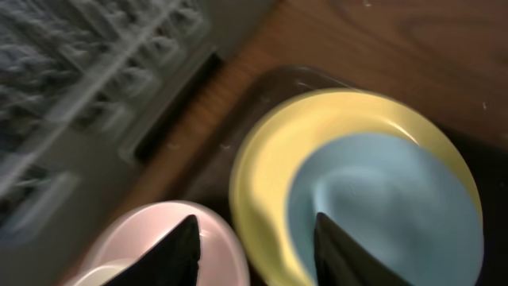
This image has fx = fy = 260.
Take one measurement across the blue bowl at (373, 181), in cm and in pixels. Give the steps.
Real size: about 12.5 cm
Edges: (286, 207), (475, 211)
Apparent size = sqrt((475 - 286)^2 + (211 - 207)^2) = 189 px
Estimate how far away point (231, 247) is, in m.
0.186
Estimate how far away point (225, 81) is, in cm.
30.3
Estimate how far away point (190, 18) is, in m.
0.241
